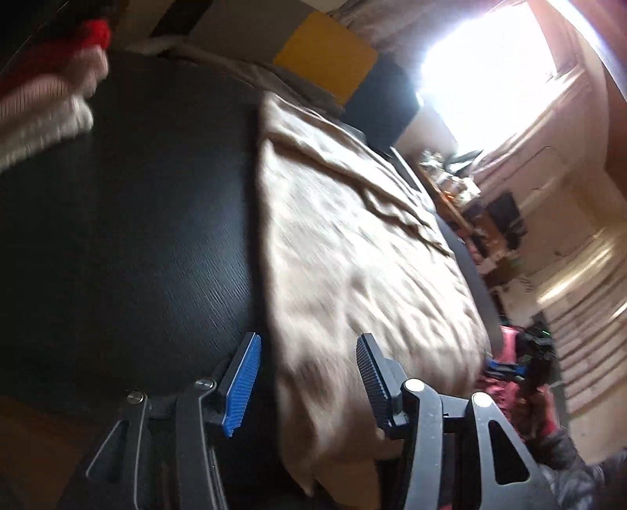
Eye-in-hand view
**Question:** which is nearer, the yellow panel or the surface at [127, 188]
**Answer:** The surface at [127, 188]

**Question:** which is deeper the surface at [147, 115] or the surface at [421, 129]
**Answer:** The surface at [421, 129]

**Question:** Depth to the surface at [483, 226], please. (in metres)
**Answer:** 1.971 m

